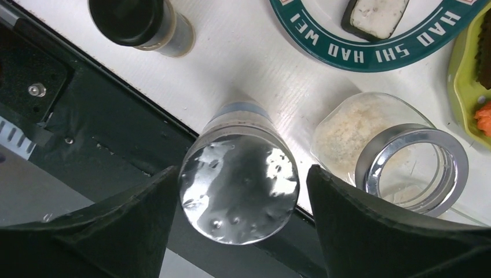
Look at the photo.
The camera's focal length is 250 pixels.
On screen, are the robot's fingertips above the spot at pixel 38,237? Yes.
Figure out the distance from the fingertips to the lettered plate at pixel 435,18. Around 226 millimetres.
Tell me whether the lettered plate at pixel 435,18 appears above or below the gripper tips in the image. Above.
